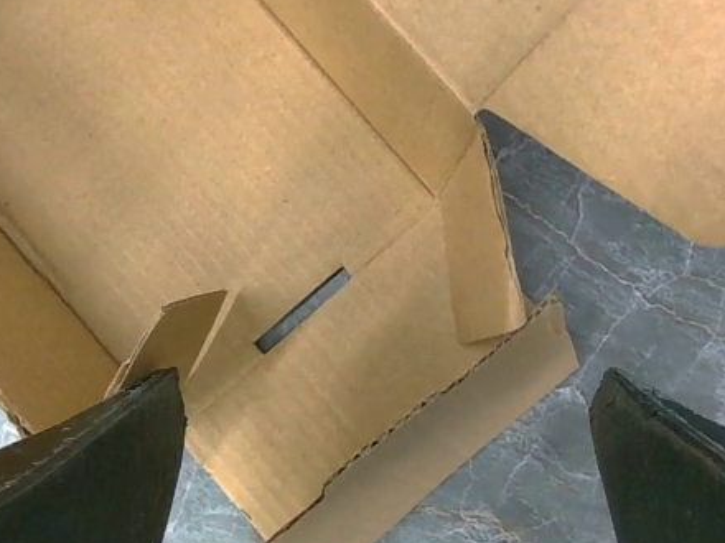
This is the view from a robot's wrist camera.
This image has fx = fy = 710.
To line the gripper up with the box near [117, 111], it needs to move 6.8 centimetres left.
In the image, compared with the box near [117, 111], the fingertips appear lower.
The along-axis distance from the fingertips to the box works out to 7.0 centimetres.
